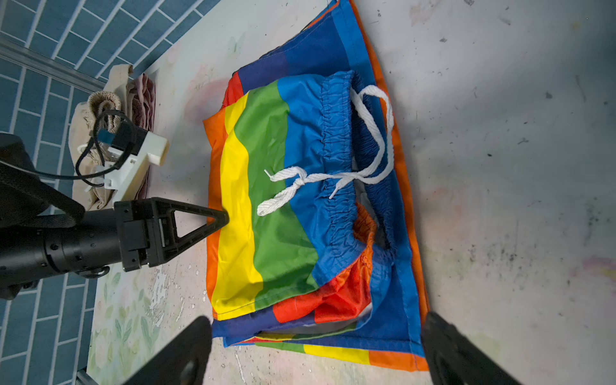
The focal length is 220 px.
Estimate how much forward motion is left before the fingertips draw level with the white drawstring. 0.109 m from the fingertips.
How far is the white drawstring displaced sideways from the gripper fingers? Estimate: 0.036 m left.
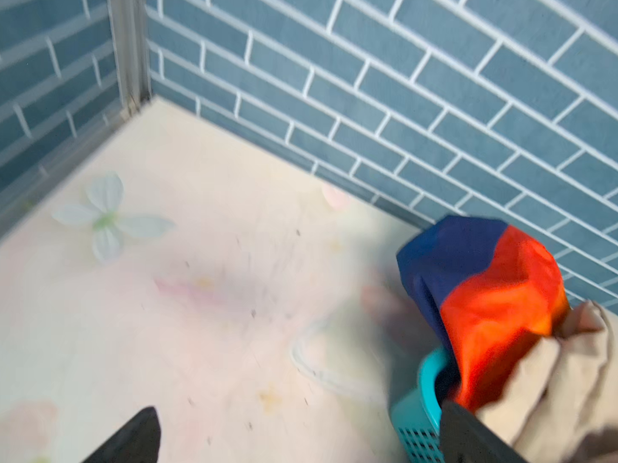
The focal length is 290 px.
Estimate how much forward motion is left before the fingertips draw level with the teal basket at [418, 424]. 0.111 m from the fingertips.
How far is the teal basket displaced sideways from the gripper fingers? Estimate: 0.116 m right.
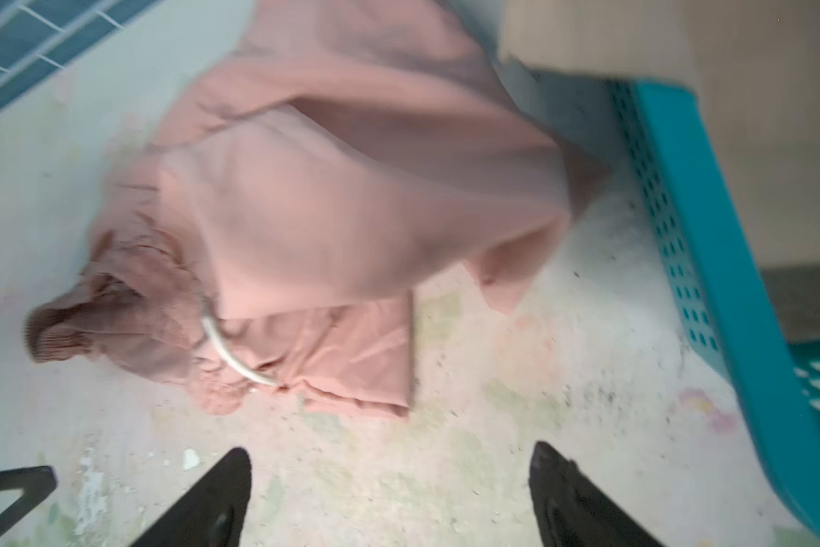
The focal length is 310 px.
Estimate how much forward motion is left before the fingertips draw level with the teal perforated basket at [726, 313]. 0.016 m from the fingertips.
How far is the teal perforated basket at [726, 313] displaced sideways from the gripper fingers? Estimate: 0.103 m right.
